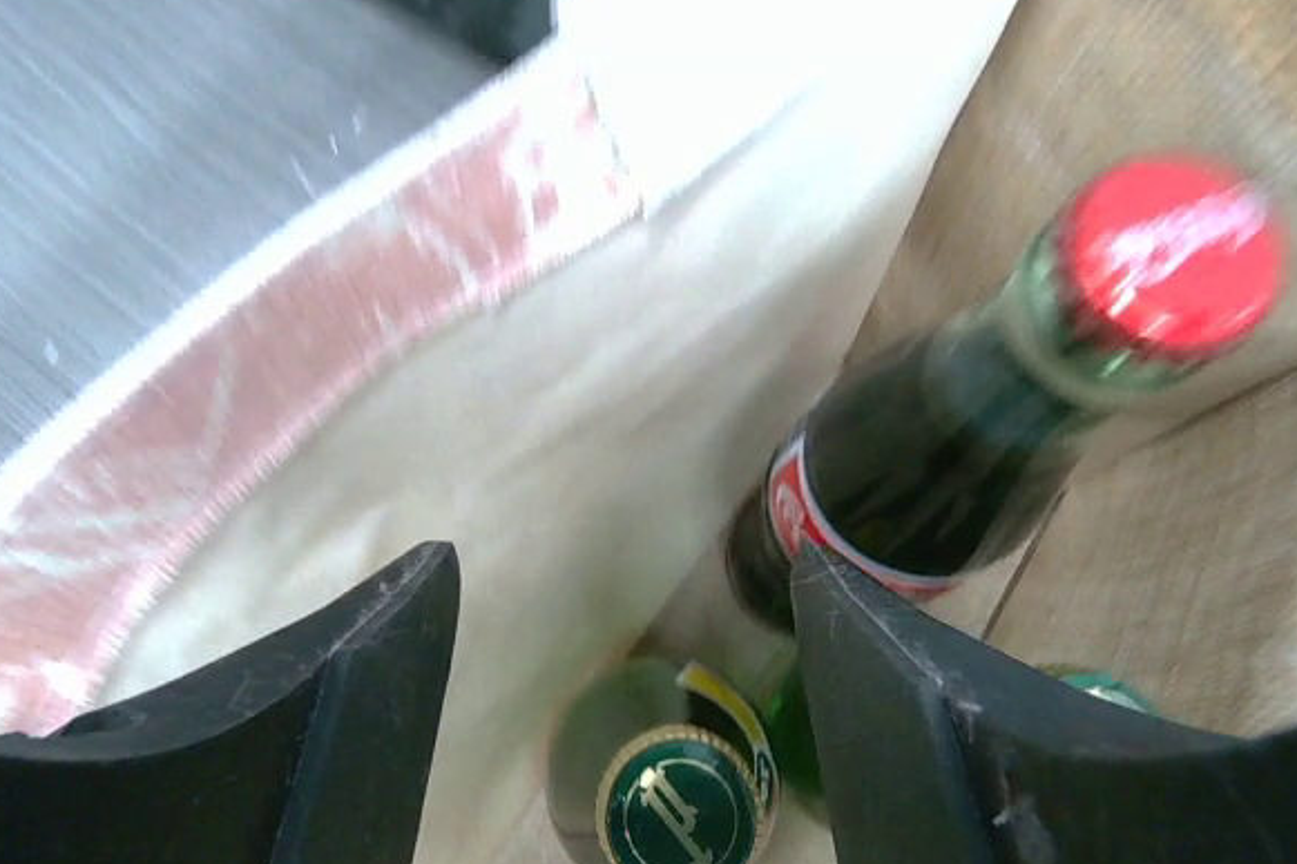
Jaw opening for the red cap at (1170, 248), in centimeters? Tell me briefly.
Width-wise, the red cap at (1170, 248) comes in at 2.5 centimetres.
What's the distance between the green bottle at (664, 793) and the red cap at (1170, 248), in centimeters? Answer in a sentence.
From the green bottle at (664, 793) to the red cap at (1170, 248) it is 10.5 centimetres.
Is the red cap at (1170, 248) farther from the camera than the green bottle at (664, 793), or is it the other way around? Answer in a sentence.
In this photo, of the red cap at (1170, 248) and the green bottle at (664, 793), the more distant one is the green bottle.
